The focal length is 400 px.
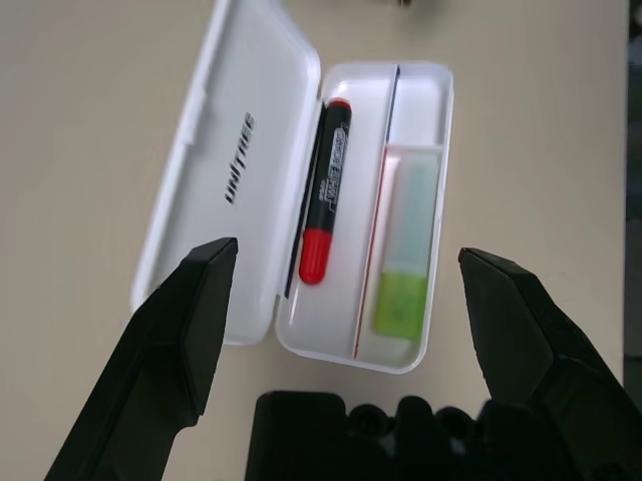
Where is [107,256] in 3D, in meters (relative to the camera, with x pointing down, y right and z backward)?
(0.010, -0.153, -0.285)

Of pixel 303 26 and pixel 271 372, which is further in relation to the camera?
pixel 303 26

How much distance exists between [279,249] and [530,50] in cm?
20.8

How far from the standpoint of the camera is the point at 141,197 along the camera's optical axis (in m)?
0.29

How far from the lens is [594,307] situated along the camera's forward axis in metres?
0.20

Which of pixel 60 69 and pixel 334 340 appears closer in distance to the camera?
pixel 334 340

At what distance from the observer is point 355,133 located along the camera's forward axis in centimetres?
26.5

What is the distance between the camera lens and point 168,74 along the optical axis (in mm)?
326

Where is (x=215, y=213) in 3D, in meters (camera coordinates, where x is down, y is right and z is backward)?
(-0.015, -0.054, -0.203)

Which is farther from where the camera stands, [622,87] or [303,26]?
[303,26]

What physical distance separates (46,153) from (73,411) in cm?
21.1

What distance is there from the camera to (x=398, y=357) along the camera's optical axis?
21.8 centimetres

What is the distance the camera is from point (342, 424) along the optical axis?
0.06 meters

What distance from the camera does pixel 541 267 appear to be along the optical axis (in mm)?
216

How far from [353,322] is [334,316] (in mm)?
12

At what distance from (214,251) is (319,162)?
0.16m

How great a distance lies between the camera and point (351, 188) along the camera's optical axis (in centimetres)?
25.3

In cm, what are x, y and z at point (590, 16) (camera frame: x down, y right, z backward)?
(-14.6, 17.4, -25.3)

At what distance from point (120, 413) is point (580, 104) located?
281 mm

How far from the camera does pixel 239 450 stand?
225 millimetres

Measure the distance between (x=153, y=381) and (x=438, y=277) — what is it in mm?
183
